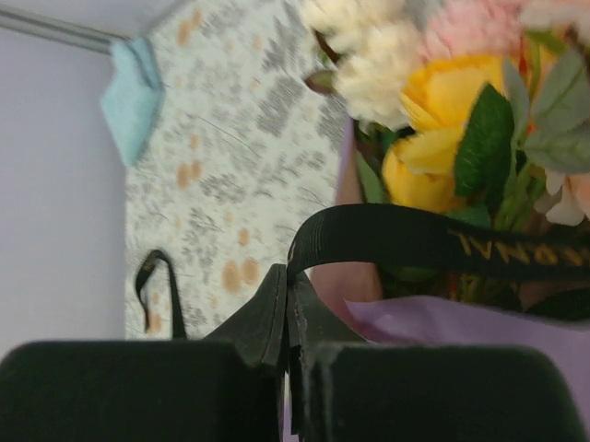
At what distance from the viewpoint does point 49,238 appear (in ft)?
2.309

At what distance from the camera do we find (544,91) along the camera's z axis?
0.530ft

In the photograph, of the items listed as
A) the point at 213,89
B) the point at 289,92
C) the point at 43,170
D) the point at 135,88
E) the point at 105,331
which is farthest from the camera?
the point at 105,331

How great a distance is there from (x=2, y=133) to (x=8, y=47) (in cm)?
14.4

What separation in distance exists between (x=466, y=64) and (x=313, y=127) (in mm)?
184

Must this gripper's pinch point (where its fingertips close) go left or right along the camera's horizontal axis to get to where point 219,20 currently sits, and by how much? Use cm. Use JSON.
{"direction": "left", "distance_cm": 8.8}

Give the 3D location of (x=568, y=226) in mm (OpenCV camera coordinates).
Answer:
(123, 3, 179)

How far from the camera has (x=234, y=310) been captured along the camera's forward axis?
0.455 m

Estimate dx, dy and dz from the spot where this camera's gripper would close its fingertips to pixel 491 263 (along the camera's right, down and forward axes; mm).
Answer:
(84, -2, 15)

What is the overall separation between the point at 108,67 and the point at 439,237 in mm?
792

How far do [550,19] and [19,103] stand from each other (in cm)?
77.3

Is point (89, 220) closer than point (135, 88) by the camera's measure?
No

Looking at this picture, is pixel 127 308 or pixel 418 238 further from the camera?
pixel 127 308

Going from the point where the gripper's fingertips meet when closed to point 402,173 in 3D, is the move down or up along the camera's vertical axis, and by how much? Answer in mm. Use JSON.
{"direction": "up", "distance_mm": 43}

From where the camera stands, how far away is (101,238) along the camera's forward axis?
2.499ft

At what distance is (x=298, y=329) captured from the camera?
0.284 ft

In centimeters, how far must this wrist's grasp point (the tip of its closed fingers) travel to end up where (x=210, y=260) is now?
36.5

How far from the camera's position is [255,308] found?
0.325 feet

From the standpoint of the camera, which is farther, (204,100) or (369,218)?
(204,100)

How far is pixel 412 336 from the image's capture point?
192 mm

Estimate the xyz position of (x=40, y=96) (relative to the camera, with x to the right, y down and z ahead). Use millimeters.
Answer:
(-446, -219, 688)

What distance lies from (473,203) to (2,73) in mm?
773

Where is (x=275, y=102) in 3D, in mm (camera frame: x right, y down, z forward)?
(-20, -118, 398)

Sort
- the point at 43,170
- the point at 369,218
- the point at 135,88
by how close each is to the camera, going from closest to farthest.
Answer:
the point at 369,218, the point at 135,88, the point at 43,170

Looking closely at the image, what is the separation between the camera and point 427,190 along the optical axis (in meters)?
0.191

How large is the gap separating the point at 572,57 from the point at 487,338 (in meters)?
0.121

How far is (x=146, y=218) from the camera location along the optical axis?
26.09 inches
